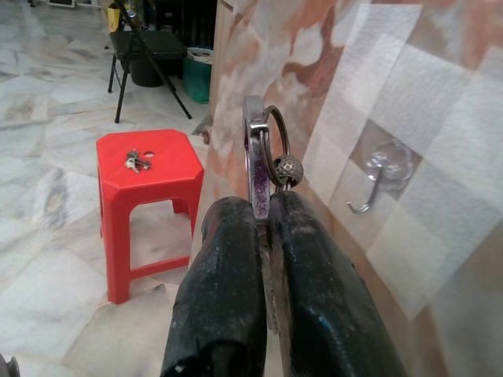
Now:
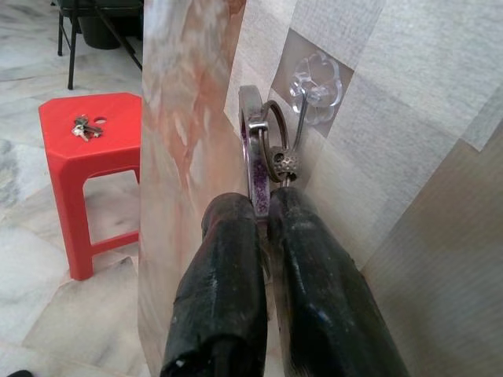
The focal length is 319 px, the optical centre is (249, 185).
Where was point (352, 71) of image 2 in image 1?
[421, 158]
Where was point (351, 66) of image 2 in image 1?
[421, 154]
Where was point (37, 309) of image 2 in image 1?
[76, 329]
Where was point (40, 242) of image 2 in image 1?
[82, 264]
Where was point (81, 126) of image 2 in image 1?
[133, 159]
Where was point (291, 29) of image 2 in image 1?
[369, 119]
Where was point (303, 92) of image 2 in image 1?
[379, 166]
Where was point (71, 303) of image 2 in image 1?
[107, 326]
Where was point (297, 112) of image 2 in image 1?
[372, 180]
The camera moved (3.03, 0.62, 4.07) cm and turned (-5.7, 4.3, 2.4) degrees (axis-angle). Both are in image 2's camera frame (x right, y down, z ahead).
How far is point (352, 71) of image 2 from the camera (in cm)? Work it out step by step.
In image 1: (421, 158)
Lens distortion: small
Corrected for the turn = (421, 158) rotated by (5.7, -4.3, -2.4) degrees = (392, 121)
Parallax in y = 121 − 71 = 50 px
Pixels from centre = 121 − 185 = -64 px
Depth = (focal length × move down − pixels from centre × move ahead) ÷ parallax = (319 × 0.62 − (-64) × 4.07) ÷ 50 = (197.78 − (-260.48)) ÷ 50 = 458.26 ÷ 50 = 9.2 cm
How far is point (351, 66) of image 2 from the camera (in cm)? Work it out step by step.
In image 1: (421, 154)
Lens distortion: small
Corrected for the turn = (421, 154) rotated by (5.7, -4.3, -2.4) degrees = (392, 117)
Parallax in y = 117 − 66 = 51 px
Pixels from centre = 117 − 185 = -68 px
Depth = (focal length × move down − pixels from centre × move ahead) ÷ parallax = (319 × 0.62 − (-68) × 4.07) ÷ 51 = (197.78 − (-276.76)) ÷ 51 = 474.54 ÷ 51 = 9.3 cm
